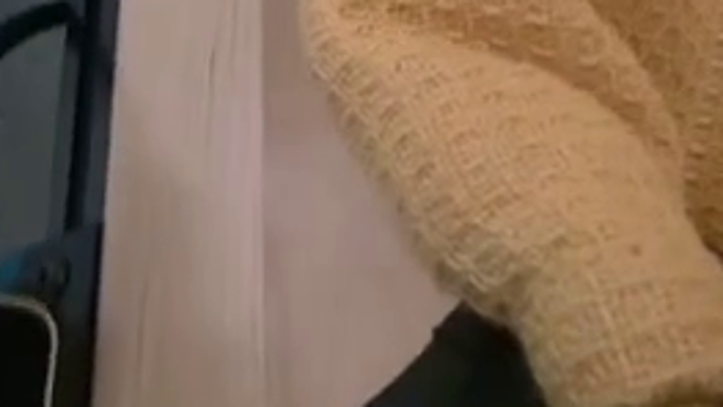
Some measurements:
So how far away from us is pixel (1, 111) in this picture (centimetres)?
19.7 cm
Quick check: how far is pixel (1, 111) from pixel (633, 103) (centimetres)?
14.6 cm
Which object, pixel (691, 169) or pixel (259, 182), has more distance to the camera?
pixel (259, 182)
From this vantage point, how far off is pixel (705, 133) (centimetres)?
9.8 cm
distance from camera to pixel (185, 23) (centimetres)?
16.8 cm
Which is the more distant of pixel (633, 103) and pixel (342, 147)?
pixel (342, 147)
